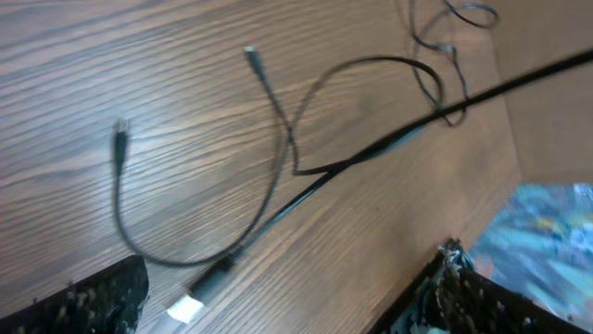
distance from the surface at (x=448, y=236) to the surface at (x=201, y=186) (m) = 0.493
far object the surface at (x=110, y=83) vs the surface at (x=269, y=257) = surface at (x=269, y=257)
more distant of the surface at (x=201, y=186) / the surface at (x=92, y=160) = surface at (x=201, y=186)
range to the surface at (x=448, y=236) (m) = 0.584
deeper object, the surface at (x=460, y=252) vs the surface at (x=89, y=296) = surface at (x=460, y=252)
